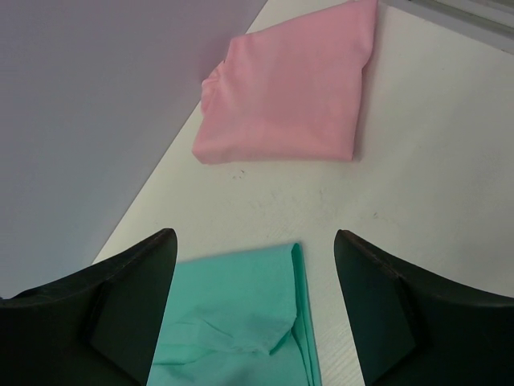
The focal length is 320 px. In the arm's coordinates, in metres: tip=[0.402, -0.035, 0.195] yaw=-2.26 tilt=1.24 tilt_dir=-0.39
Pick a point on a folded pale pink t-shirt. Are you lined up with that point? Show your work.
Folded pale pink t-shirt: pixel (289, 96)
Going straight down, the gripper lands at: (384, 253)
Offset right in the picture ≈ -0.075 m
Offset up in the picture ≈ 0.175 m
Picture right, in the arm's axes = (cos(yaw), sin(yaw)) = (cos(-2.26), sin(-2.26)) = (-0.636, -0.772)
Picture up, in the arm's axes = (-sin(yaw), cos(yaw)) = (0.772, -0.636)
Move = offset right × picture right + offset up × picture up = -0.075 × (-0.636, -0.772) + 0.175 × (0.772, -0.636) = (0.183, -0.053) m
Target = tip + move = (0.402, -0.035) + (0.183, -0.053) = (0.585, -0.088) m
Length of the move = √(0.183² + (-0.053)²) = 0.191 m
Lined up (within 0.02 m)? 0.191 ≥ 0.02, so no
